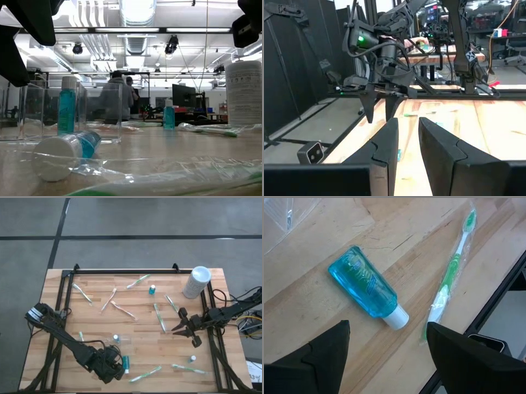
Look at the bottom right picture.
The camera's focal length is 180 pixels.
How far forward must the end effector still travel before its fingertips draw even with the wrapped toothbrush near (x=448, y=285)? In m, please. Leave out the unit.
0.111
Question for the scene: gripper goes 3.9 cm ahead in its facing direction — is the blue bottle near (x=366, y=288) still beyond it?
yes
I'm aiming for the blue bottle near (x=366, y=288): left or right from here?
left
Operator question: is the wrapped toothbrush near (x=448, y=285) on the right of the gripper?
yes
